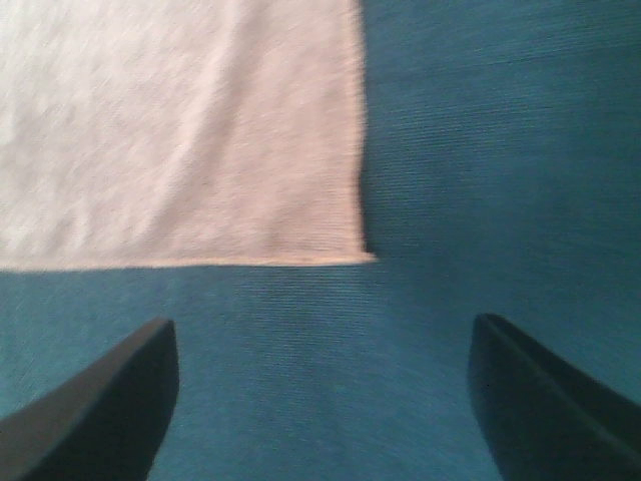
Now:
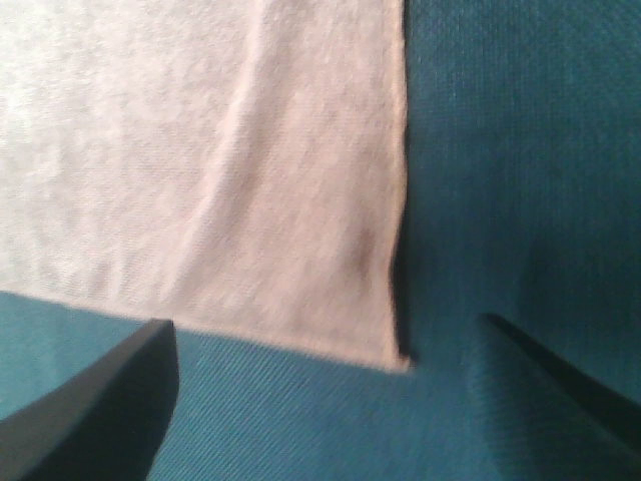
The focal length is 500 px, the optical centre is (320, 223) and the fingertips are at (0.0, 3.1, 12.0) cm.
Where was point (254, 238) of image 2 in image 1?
[230, 174]
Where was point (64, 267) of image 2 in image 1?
[14, 231]
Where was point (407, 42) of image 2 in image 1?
[364, 9]
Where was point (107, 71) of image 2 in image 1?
[75, 41]
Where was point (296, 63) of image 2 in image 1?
[267, 29]
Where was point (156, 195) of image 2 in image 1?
[128, 148]
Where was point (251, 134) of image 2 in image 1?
[228, 86]
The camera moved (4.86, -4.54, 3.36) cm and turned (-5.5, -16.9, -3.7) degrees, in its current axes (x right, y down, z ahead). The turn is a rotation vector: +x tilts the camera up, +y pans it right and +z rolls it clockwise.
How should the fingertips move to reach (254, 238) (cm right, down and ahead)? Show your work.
Same point in image 1: (230, 174)
Lens distortion: small
With the camera's turn undone = (230, 174) rotated by (5.5, 16.9, 3.7) degrees = (383, 124)
Disparity in x = 383 − 254 = 129 px
Pixels from centre = 383 − 320 = 63 px
Depth = (focal length × move right − pixels from centre × move ahead) / disparity = (500 × 4.86 − 63 × 3.36) / 129 = (2430 − 211.68) / 129 = 2218.32 / 129 = 17.2 cm
Right of the camera = (x − centre x) × depth / focal length = (254 − 320) × 17.2 / 500 = -2.3 cm
Down from the camera = (y − centre y) × depth / focal length = (238 − 223) × 17.2 / 500 = 0.5 cm
From the fingertips = (right, down, depth) − fingertips = (-2.3, 0.5, 17.2) − (0.0, 3.1, 12.0) = (-2.3, -2.6, 5.2) cm
Would closing now pinch that exact spot? no
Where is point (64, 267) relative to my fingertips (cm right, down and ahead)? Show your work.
Same point in image 1: (14, 231)
Lens distortion: small
With the camera's turn undone = (14, 231) rotated by (5.5, 16.9, 3.7) degrees = (191, 171)
Disparity in x = 191 − 64 = 127 px
Pixels from centre = 191 − 320 = -129 px
Depth = (focal length × move right − pixels from centre × move ahead) / disparity = (500 × 4.86 − (-129) × 3.36) / 127 = (2430 − (-433.44)) / 127 = 2863.44 / 127 = 22.5 cm
Right of the camera = (x − centre x) × depth / focal length = (64 − 320) × 22.5 / 500 = -11.5 cm
Down from the camera = (y − centre y) × depth / focal length = (267 − 223) × 22.5 / 500 = 2.0 cm
From the fingertips = (right, down, depth) − fingertips = (-11.5, 2.0, 22.5) − (0.0, 3.1, 12.0) = (-11.5, -1.1, 10.5) cm
Would closing now pinch that exact spot? no
